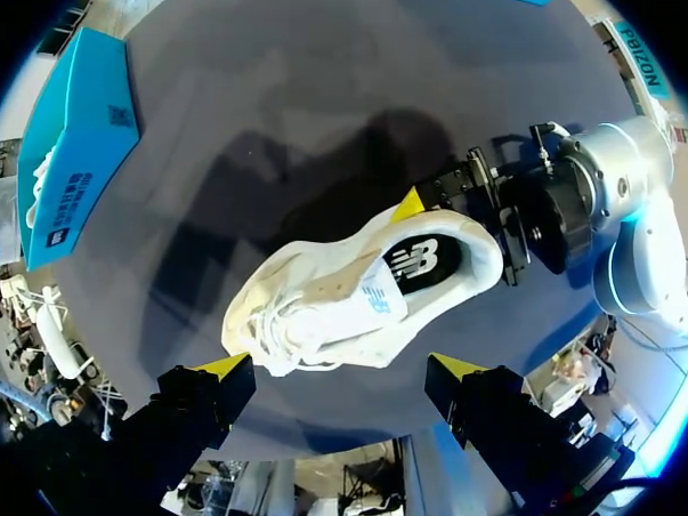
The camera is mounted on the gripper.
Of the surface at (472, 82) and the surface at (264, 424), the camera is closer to the surface at (472, 82).
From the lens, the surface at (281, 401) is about 32.4 centimetres away.
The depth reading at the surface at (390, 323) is 18.2 centimetres.
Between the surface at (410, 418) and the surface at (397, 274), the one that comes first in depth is the surface at (397, 274).
